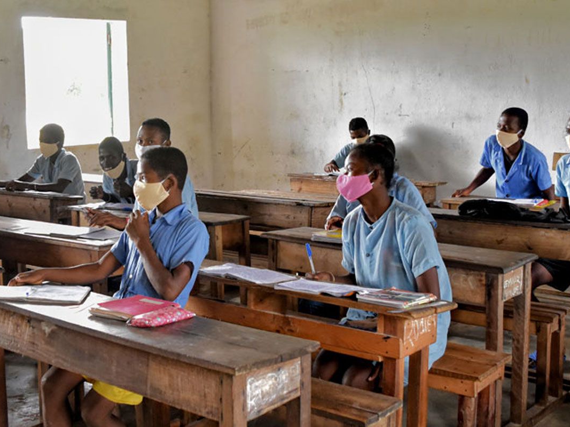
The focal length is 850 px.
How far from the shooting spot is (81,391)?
150 inches

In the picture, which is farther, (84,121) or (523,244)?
(84,121)

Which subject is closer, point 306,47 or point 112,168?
point 112,168

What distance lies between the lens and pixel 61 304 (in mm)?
2629

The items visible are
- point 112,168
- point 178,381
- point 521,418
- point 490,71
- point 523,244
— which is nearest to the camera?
point 178,381

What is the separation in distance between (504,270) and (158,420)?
1.50 meters

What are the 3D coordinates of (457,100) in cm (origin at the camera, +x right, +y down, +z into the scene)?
(153, -101, 763)

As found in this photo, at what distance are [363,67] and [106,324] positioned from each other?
624 centimetres

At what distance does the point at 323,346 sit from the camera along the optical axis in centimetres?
296

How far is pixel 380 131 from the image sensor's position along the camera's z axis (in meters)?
8.20

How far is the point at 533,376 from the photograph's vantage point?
14.1 ft

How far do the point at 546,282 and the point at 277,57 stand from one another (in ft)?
17.0

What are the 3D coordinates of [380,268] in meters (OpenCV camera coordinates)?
(0.35, 0.20, 3.17)

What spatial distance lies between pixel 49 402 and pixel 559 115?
5.36 m

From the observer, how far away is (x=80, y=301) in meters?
2.64

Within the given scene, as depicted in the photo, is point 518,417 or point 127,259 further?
point 518,417

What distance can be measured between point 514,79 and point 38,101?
4.33 m

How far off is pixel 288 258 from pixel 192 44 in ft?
17.7

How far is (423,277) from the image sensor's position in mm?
3014

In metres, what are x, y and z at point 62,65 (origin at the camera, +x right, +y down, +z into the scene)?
(-2.17, -1.45, 8.20)

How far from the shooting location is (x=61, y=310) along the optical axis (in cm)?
256

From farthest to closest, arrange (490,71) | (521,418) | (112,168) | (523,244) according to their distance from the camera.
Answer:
(490,71)
(112,168)
(523,244)
(521,418)

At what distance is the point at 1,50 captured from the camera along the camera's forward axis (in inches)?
284
